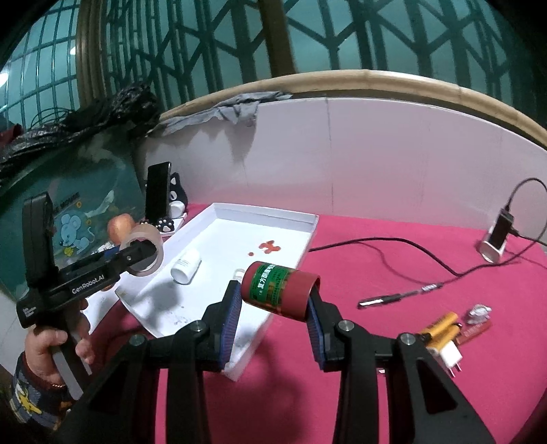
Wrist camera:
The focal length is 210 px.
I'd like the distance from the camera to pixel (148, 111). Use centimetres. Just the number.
44.3
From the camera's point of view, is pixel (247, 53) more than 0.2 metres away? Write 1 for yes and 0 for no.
1
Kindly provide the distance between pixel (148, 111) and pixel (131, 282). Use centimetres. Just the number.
45.5
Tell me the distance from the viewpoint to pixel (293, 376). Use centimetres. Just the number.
19.7
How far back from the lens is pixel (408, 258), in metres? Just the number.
0.309
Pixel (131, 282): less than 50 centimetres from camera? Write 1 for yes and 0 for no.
1
